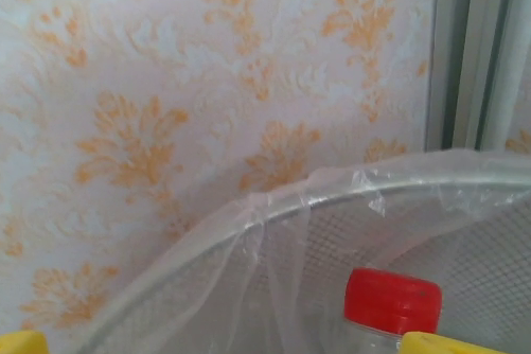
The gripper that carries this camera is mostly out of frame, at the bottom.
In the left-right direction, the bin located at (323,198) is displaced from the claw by 3.6 centimetres right.
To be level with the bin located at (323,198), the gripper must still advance 6.4 centimetres.
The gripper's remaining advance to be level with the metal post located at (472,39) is 18.0 centimetres.
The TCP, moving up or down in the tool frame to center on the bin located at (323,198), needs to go 0.7 centimetres up.
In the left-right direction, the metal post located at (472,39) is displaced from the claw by 14.2 centimetres right.
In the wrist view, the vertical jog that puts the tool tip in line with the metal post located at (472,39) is 5.0 centimetres up.
